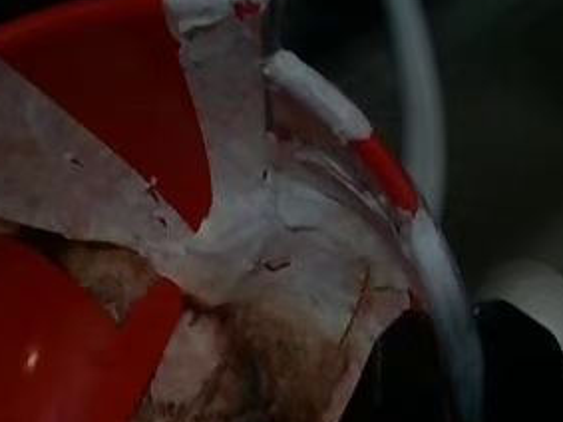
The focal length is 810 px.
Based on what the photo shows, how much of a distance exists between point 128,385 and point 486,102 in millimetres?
306

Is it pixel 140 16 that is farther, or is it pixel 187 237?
pixel 187 237

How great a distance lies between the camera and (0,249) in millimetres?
146

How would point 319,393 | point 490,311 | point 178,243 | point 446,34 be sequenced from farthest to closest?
point 446,34
point 178,243
point 319,393
point 490,311

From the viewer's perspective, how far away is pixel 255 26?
0.102 metres

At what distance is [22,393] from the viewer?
0.150 meters

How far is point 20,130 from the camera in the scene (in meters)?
0.125

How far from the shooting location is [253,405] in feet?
0.438

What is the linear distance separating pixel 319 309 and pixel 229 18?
52 millimetres

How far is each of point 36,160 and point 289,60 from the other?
0.174 ft

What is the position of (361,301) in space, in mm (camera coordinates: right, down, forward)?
(12, 14, 125)

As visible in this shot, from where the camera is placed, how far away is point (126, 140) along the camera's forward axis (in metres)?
0.133

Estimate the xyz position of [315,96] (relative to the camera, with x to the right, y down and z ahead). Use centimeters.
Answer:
(0.4, -1.3, 9.4)

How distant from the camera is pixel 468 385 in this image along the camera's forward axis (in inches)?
3.28

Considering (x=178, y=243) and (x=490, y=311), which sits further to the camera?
(x=178, y=243)

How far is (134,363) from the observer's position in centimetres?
15.0

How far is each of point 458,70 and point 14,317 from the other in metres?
0.296

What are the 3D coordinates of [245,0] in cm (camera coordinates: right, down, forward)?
(-0.4, -2.6, 9.9)

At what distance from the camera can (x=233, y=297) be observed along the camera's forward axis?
143mm

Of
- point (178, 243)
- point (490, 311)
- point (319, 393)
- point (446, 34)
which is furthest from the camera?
point (446, 34)

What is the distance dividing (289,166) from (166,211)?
3.2cm

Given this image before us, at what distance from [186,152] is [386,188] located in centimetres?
5.0

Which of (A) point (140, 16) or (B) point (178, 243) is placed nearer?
(A) point (140, 16)
